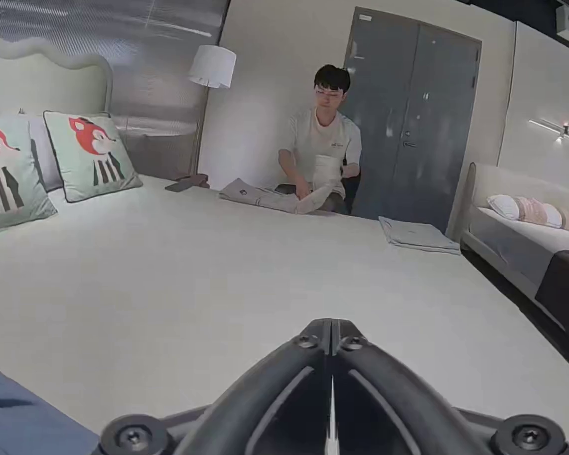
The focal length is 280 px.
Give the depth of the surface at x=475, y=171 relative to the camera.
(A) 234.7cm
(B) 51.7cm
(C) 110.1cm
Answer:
A
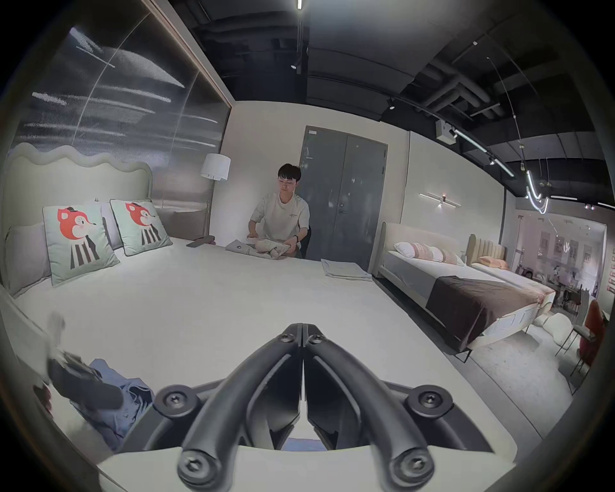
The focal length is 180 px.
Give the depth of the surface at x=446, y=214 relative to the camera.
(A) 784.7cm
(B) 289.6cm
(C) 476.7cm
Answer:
B
